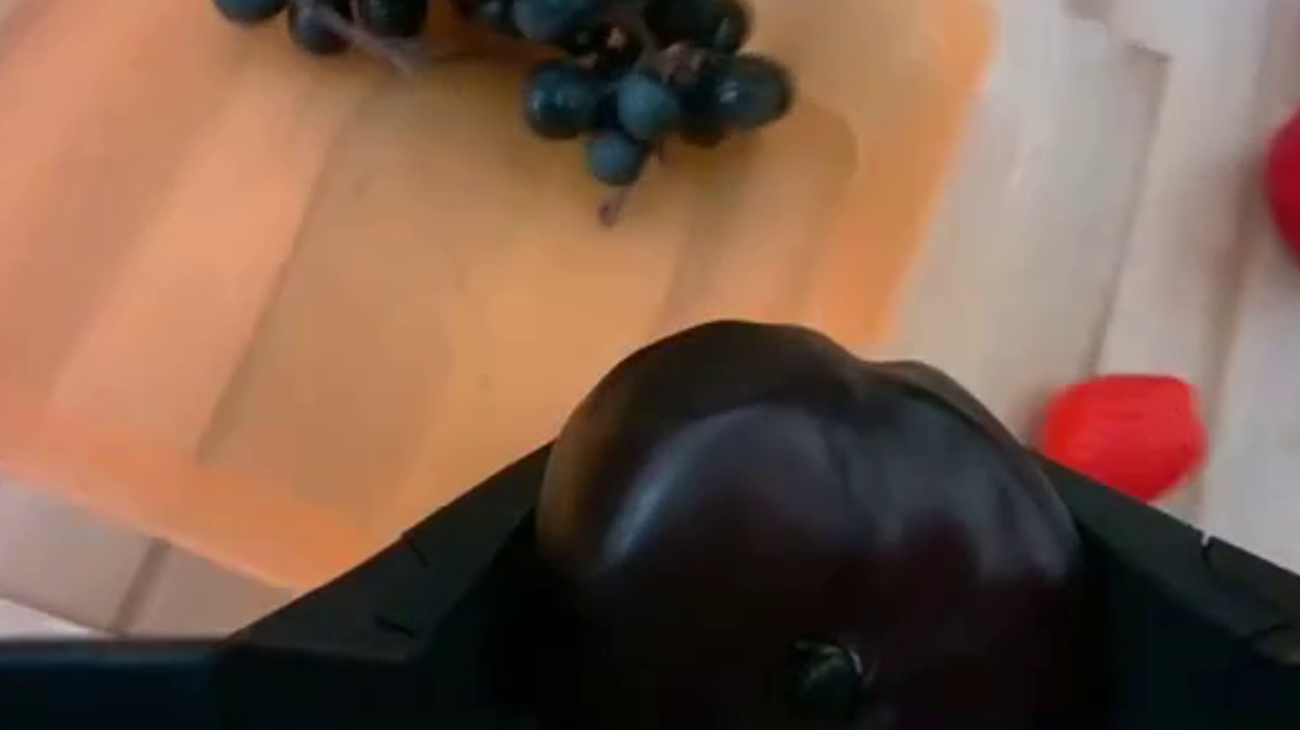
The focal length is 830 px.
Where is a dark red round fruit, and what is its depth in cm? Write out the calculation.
Position in the image: (810, 537)
Opposite edges: (540, 546), (1079, 546)
Span in the image = 1079 - 540 = 539 px
True span: about 4.9 cm
Depth = focal length * true span / span in the image = 830 * 4.9 / 539 = 7.5 cm
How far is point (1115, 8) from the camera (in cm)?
28.4
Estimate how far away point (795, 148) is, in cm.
25.1
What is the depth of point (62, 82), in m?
0.219
